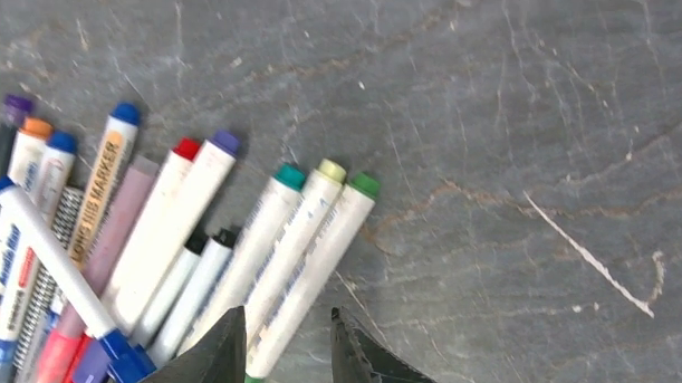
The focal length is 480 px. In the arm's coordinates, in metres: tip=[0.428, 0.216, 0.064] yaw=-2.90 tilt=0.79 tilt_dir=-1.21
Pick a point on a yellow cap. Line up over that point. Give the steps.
Yellow cap: at (326, 169)
Where the gripper would land: (301, 293)
Gap right in the image ≈ 0.010 m
Gap up in the image ≈ 0.049 m
Image right, in the arm's axes = (cos(yaw), sin(yaw)) = (cos(-2.90), sin(-2.90)) = (-0.971, -0.239)
Image up, in the arm's axes = (-sin(yaw), cos(yaw)) = (0.239, -0.971)
Move = gap right × image right + gap up × image up = 0.010 × (-0.971, -0.239) + 0.049 × (0.239, -0.971) = (0.002, -0.050) m
New position = tip + move = (0.428, 0.216) + (0.002, -0.050) = (0.430, 0.166) m
Distance to move = √(0.002² + (-0.050)²) = 0.050 m
Lined up before moving (within 0.02 m)? 0.050 ≥ 0.02, so no
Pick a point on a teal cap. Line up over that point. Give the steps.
Teal cap: at (287, 176)
Where the gripper would land: (301, 293)
Gap right in the image ≈ -0.005 m
Gap up in the image ≈ 0.046 m
Image right, in the arm's axes = (cos(yaw), sin(yaw)) = (cos(-2.90), sin(-2.90)) = (-0.971, -0.239)
Image up, in the arm's axes = (-sin(yaw), cos(yaw)) = (0.239, -0.971)
Move = gap right × image right + gap up × image up = -0.005 × (-0.971, -0.239) + 0.046 × (0.239, -0.971) = (0.016, -0.043) m
New position = tip + move = (0.428, 0.216) + (0.016, -0.043) = (0.444, 0.173) m
Distance to move = √(0.016² + (-0.043)²) = 0.046 m
Lined up before moving (within 0.02 m)? 0.046 ≥ 0.02, so no
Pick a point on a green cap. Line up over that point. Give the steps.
Green cap: at (363, 183)
Where the gripper would land: (301, 293)
Gap right in the image ≈ 0.024 m
Gap up in the image ≈ 0.043 m
Image right, in the arm's axes = (cos(yaw), sin(yaw)) = (cos(-2.90), sin(-2.90)) = (-0.971, -0.239)
Image up, in the arm's axes = (-sin(yaw), cos(yaw)) = (0.239, -0.971)
Move = gap right × image right + gap up × image up = 0.024 × (-0.971, -0.239) + 0.043 × (0.239, -0.971) = (-0.013, -0.047) m
New position = tip + move = (0.428, 0.216) + (-0.013, -0.047) = (0.415, 0.169) m
Distance to move = √((-0.013)² + (-0.047)²) = 0.049 m
Lined up before moving (within 0.02 m)? 0.049 ≥ 0.02, so no
